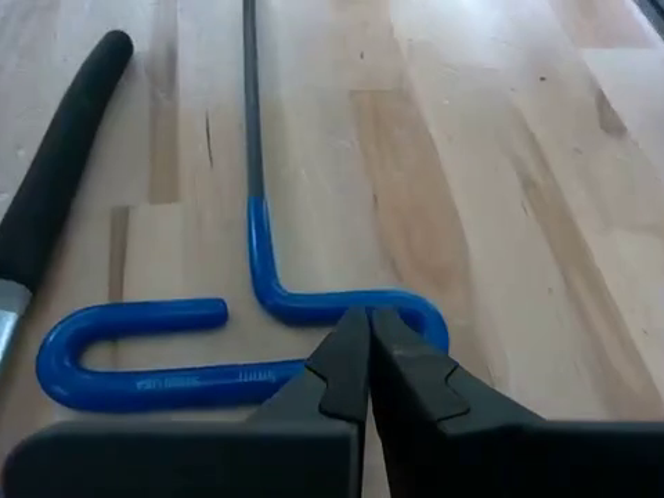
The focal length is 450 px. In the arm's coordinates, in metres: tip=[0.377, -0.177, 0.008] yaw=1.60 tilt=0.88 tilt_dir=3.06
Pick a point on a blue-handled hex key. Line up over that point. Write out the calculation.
Blue-handled hex key: pixel (150, 390)
Going straight down, the gripper lands at: (358, 352)
Gap right in the image ≈ -0.052 m
Gap up in the image ≈ -0.013 m
Image right, in the arm's axes = (cos(yaw), sin(yaw)) = (cos(1.60), sin(1.60)) = (-0.029, 1.000)
Image up, in the arm's axes = (-sin(yaw), cos(yaw)) = (-1.000, -0.029)
Move = gap right × image right + gap up × image up = -0.052 × (-0.029, 1.000) + (-0.013) × (-1.000, -0.029) = (0.015, -0.052) m
New position = tip + move = (0.377, -0.177) + (0.015, -0.052) = (0.392, -0.229) m
Length of the move = √(0.015² + (-0.052)²) = 0.054 m
Lined up before moving (within 0.02 m)? 0.054 ≥ 0.02, so no
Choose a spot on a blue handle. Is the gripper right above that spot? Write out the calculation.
Blue handle: pixel (417, 306)
Going straight down, the gripper lands at: (358, 352)
Gap right in the image ≈ 0.016 m
Gap up in the image ≈ 0.013 m
Image right, in the arm's axes = (cos(yaw), sin(yaw)) = (cos(1.60), sin(1.60)) = (-0.029, 1.000)
Image up, in the arm's axes = (-sin(yaw), cos(yaw)) = (-1.000, -0.029)
Move = gap right × image right + gap up × image up = 0.016 × (-0.029, 1.000) + 0.013 × (-1.000, -0.029) = (-0.013, 0.016) m
New position = tip + move = (0.377, -0.177) + (-0.013, 0.016) = (0.364, -0.161) m
Length of the move = √((-0.013)² + 0.016²) = 0.021 m
Lined up (within 0.02 m)? 0.021 ≥ 0.02, so no
